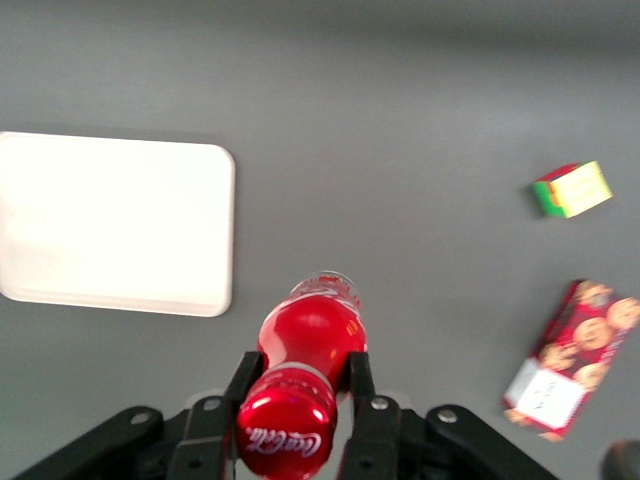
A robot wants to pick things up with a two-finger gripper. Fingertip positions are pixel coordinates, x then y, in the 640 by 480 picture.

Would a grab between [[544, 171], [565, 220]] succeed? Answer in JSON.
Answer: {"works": true}

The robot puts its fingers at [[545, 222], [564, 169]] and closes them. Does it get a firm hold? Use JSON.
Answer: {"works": false, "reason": "finger_hits_object"}

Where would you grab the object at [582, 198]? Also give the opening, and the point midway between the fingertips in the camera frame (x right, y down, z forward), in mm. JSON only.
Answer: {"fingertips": [[559, 161], [573, 218]], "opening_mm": 86, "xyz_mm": [345, -72, 546]}

